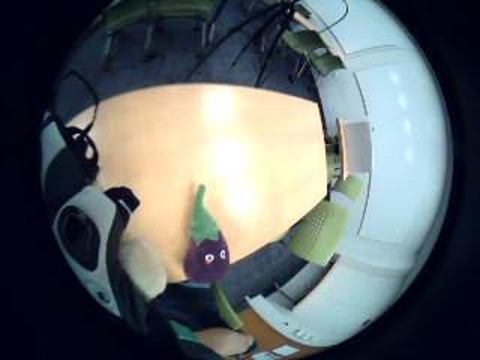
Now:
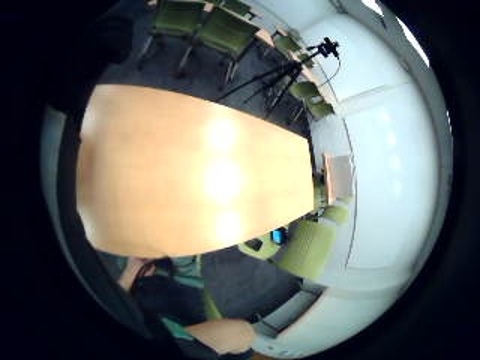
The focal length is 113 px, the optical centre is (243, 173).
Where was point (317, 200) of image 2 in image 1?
[330, 169]
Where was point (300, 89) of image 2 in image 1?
[299, 40]
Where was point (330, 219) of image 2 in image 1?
[343, 193]
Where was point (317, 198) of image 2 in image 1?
[330, 168]
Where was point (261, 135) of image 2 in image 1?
[241, 110]
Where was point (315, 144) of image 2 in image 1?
[325, 103]
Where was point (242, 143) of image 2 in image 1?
[203, 136]
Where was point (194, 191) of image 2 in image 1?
[150, 231]
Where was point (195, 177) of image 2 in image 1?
[144, 215]
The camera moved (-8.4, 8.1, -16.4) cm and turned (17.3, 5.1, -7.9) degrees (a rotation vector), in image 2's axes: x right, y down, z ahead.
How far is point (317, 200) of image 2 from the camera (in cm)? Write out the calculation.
Same point in image 1: (330, 169)
Lens distortion: too large to triangulate
Estimated depth ~ 137.7 cm
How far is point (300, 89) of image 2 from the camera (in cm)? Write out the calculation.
Same point in image 1: (299, 40)
Lens distortion: too large to triangulate
Estimated depth ~ 111.9 cm
